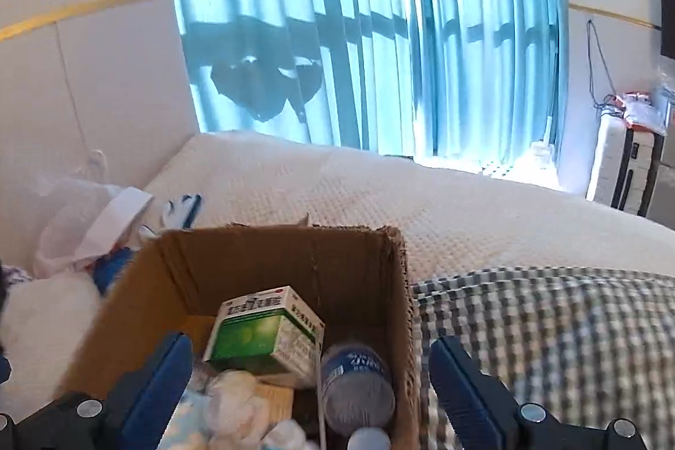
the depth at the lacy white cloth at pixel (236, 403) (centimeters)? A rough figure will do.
28 centimeters

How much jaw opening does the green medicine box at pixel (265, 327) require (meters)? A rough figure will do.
0.11 meters

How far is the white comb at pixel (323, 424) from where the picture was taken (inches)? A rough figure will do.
11 inches

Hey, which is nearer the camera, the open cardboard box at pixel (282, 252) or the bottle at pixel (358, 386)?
The bottle

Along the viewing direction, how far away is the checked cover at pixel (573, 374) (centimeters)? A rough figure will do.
25 centimeters

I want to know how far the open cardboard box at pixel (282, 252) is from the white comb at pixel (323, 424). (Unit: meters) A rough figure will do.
0.17 meters

